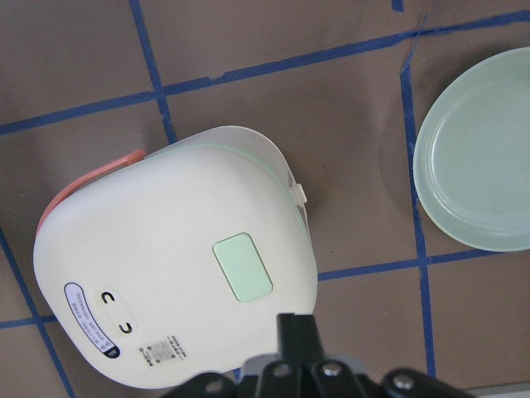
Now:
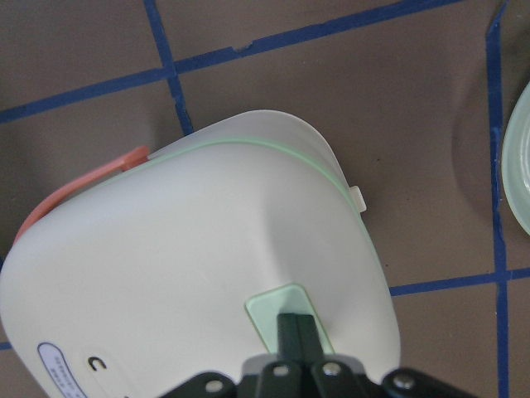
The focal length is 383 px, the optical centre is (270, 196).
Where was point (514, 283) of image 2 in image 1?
[433, 267]
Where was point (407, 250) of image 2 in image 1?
[347, 240]
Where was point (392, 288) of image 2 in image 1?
[337, 270]
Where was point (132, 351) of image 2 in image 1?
[129, 292]
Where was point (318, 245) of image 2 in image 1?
[258, 215]
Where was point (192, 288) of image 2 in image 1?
[173, 244]
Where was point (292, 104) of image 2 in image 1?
[255, 121]
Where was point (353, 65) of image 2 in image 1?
[301, 93]
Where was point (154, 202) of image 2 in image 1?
[149, 185]
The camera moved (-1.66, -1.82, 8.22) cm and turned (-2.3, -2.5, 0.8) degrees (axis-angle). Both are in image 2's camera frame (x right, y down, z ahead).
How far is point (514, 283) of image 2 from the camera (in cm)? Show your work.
Same point in image 1: (433, 267)
Lens distortion: small
Without the rotation = (433, 267) rotated by (2.3, 2.5, -0.8) degrees = (453, 250)
Disparity in x = 453 − 514 = -61 px
Pixels from centre = 453 − 270 = 183 px
Depth = (focal length × move right − pixels from centre × move ahead) / disparity = (383 × (-1.66) − 183 × 8.22) / (-61) = (-635.78 − 1504.26) / (-61) = -2140.04 / (-61) = 35.1 cm
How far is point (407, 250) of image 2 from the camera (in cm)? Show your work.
Same point in image 1: (347, 240)
Lens distortion: small
Without the rotation = (347, 240) rotated by (2.3, 2.5, -0.8) degrees = (365, 224)
Disparity in x = 365 − 407 = -42 px
Pixels from centre = 365 − 270 = 95 px
Depth = (focal length × move right − pixels from centre × move ahead) / disparity = (383 × (-1.66) − 95 × 8.22) / (-42) = (-635.78 − 780.9) / (-42) = -1416.68 / (-42) = 33.7 cm
